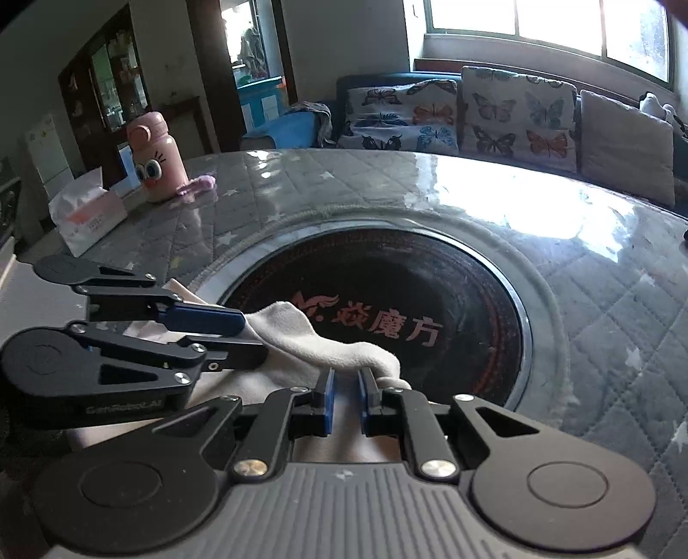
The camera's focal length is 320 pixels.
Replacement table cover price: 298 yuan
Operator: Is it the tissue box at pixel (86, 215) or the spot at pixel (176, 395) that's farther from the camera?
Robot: the tissue box at pixel (86, 215)
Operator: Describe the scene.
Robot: Two black robotic grippers are at a pale cloth on a table with a grey quilted-look cover and a dark round centre. A pink bottle with cartoon eyes and a pack of tissues stand on the far left. Behind the table is a sofa with butterfly-patterned cushions under a bright window.
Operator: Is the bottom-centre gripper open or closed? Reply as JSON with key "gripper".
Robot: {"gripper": "partly open"}
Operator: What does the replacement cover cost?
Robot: 298 yuan
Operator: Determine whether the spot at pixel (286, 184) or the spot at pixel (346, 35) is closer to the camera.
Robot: the spot at pixel (286, 184)
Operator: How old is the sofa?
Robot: Can't tell from the photo.
